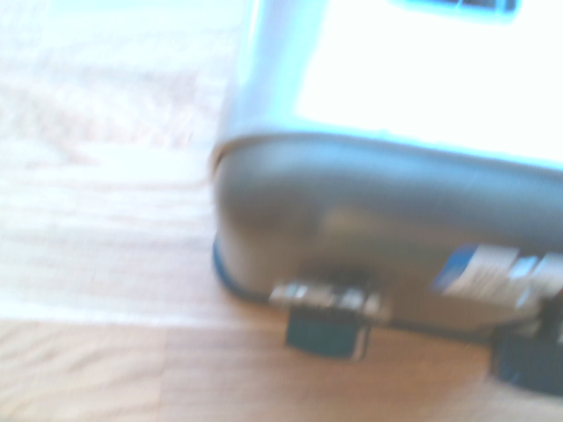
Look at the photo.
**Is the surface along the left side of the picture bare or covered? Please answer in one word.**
Bare

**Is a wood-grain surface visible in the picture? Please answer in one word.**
Yes

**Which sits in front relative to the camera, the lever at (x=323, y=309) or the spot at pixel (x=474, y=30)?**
The spot at pixel (x=474, y=30)

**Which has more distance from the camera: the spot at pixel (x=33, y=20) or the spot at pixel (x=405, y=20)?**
The spot at pixel (x=33, y=20)

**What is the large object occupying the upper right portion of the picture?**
It is a metallic appliance with rounded corners that appears to be a toaster.

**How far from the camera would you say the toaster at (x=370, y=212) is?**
0.138 m

